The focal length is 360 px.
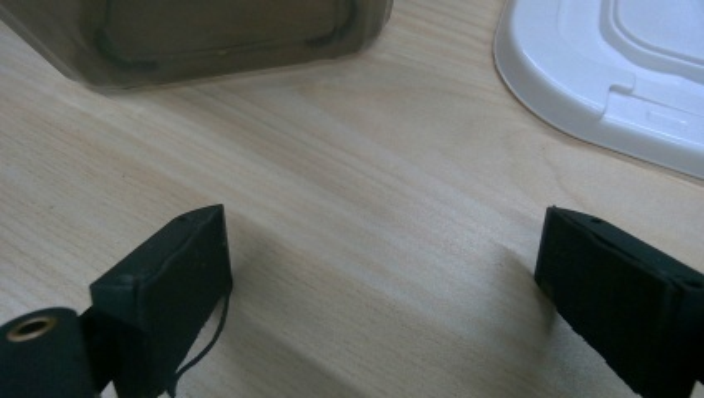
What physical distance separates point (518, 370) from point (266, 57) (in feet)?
0.434

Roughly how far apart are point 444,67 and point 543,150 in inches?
1.92

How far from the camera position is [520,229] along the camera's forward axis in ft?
0.353

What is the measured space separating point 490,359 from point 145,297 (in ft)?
0.263

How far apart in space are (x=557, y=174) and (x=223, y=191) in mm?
107

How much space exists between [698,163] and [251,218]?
140mm

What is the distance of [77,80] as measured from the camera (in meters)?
0.132

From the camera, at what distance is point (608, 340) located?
0.068 meters

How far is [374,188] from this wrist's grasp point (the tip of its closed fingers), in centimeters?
1.0

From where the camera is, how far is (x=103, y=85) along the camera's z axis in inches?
5.19

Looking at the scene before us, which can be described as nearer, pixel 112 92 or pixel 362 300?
pixel 362 300

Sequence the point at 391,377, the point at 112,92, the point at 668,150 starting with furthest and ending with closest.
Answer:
the point at 112,92, the point at 668,150, the point at 391,377

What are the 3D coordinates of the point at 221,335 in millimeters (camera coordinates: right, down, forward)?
(-34, 36, 94)

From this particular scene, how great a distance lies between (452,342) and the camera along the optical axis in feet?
0.305

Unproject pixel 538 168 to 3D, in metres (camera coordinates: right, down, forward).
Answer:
(0.061, -0.010, 0.118)

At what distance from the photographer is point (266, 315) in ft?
0.316

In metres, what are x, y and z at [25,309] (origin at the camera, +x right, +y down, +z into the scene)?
(-0.088, 0.030, 0.098)

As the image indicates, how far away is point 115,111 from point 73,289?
0.065m

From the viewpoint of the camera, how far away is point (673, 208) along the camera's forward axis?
11.1 centimetres

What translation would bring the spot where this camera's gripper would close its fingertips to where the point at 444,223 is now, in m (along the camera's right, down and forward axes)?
(0.019, 0.001, -0.004)

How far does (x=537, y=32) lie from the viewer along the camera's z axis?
129 mm

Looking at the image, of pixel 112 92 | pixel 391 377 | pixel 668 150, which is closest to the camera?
pixel 391 377

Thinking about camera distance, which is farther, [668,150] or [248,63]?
[248,63]

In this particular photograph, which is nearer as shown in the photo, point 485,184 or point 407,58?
point 485,184

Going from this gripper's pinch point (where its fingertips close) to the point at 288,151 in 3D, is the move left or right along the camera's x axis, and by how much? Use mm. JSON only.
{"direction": "left", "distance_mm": 30}

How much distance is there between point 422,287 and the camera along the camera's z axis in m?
0.100

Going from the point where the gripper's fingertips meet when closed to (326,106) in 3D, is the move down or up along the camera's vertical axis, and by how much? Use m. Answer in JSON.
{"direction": "up", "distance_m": 0.040}
